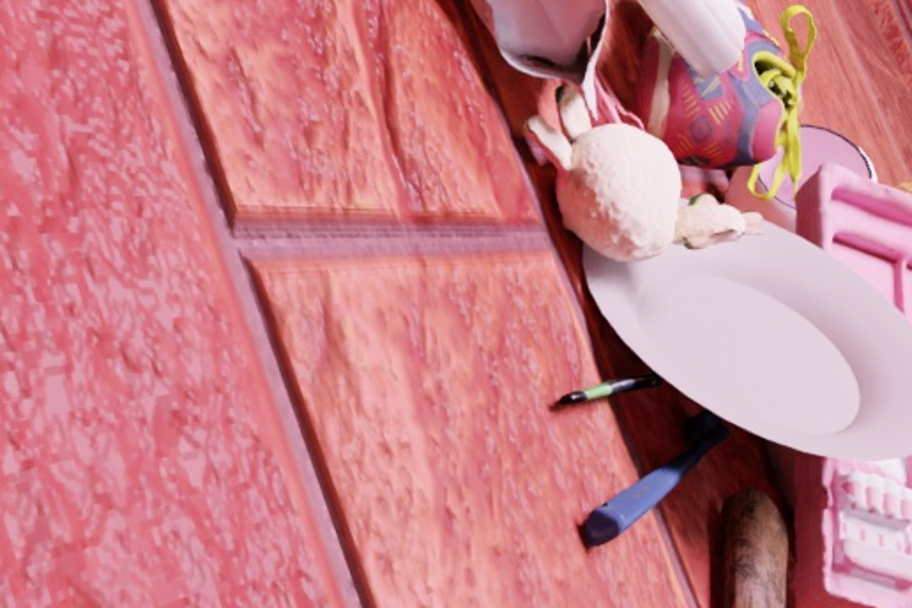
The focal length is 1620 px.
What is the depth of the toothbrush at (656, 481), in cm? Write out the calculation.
Opposite edges: (585, 546), (720, 419)
Physical size across the view ≈ 7.4 cm
Size in pixels = √((720 - 585)² + (546 - 419)²) = 185 px
Depth = focal length × physical size / size in pixels = 1620 × 7.4 / 185 = 64.8 cm
